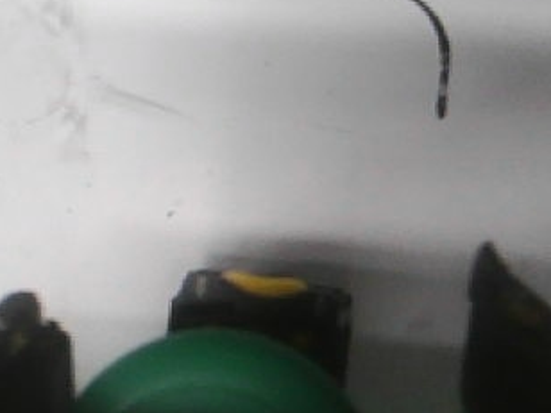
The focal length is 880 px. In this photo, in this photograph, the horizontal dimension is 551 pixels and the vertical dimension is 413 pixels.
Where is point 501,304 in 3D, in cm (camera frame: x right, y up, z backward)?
(2.6, -1.1, -10.5)

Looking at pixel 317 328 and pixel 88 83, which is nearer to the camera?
pixel 317 328

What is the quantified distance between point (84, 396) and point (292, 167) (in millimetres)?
82

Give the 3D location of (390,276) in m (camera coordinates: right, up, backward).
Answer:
(0.022, -0.013, -0.175)

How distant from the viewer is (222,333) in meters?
0.104

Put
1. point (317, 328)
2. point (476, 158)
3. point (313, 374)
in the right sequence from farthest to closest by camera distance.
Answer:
point (476, 158), point (317, 328), point (313, 374)

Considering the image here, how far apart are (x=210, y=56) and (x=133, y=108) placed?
0.019 metres

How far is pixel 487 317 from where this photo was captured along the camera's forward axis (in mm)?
106

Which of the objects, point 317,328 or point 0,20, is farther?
point 0,20

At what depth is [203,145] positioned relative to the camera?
0.177 meters

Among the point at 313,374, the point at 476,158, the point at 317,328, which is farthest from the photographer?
the point at 476,158

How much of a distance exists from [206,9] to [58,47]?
3.2cm

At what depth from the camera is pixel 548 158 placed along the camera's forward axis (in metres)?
0.173

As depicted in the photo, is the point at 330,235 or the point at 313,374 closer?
the point at 313,374

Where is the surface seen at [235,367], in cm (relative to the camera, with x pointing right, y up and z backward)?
(-0.5, -1.8, -10.0)

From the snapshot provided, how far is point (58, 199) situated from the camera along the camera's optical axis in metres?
0.180

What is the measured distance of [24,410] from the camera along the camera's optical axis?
100mm

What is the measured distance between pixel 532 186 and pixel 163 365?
0.098 metres

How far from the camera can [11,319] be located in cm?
10.3

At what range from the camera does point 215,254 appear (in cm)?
17.7

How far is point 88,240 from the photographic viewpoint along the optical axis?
180 mm

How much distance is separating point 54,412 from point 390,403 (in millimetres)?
82

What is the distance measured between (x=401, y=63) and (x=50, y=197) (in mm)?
76
